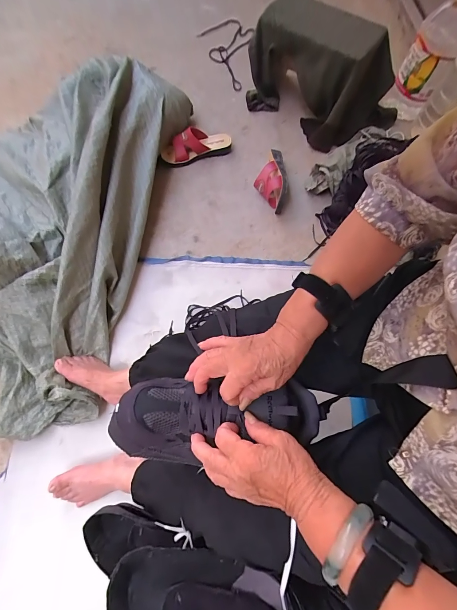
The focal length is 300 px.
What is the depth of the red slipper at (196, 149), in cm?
101.3
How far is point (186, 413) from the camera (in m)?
0.341
